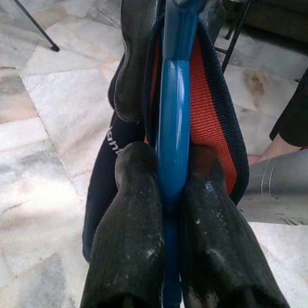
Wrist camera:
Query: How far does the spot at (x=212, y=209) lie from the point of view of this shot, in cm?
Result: 6.5 cm
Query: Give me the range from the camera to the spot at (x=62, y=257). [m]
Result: 0.773 m
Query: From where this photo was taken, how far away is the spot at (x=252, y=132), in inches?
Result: 43.3 in
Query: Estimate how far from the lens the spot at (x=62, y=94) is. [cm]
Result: 104.7 cm
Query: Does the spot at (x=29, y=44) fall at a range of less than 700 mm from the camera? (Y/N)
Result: N
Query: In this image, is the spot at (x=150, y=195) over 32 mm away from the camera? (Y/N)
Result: Y
